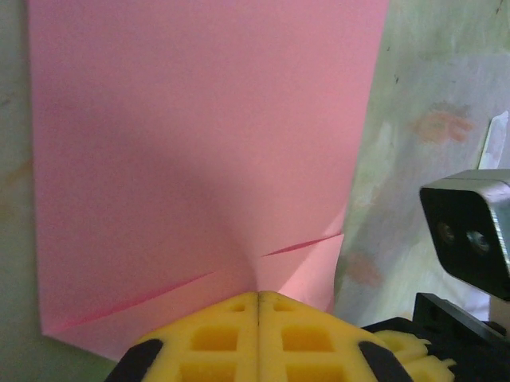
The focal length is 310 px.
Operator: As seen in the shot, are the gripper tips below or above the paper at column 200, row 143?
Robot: below
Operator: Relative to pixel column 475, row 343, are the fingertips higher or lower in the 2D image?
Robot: higher
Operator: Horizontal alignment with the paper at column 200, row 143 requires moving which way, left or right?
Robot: left
